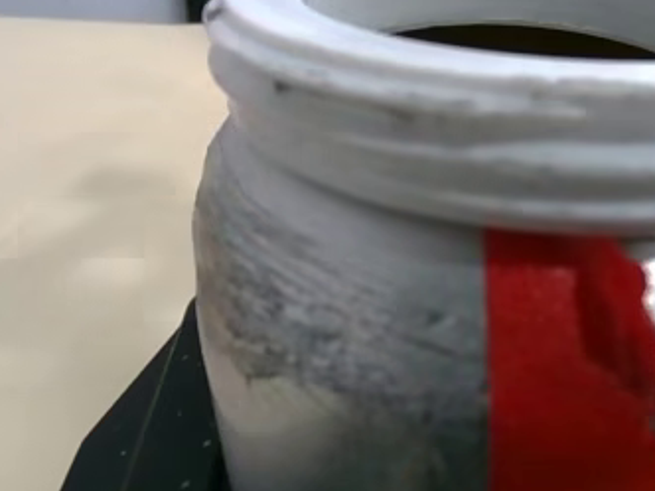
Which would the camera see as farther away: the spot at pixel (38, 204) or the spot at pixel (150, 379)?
The spot at pixel (38, 204) is the farther one.

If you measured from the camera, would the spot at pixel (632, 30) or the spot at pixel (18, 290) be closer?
The spot at pixel (632, 30) is the nearer one.

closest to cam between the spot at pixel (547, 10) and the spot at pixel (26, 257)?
The spot at pixel (547, 10) is nearer the lens.

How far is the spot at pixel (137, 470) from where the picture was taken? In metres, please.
Around 0.063 meters.

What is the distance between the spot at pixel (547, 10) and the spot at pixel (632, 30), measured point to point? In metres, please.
That's roughly 0.008 meters.

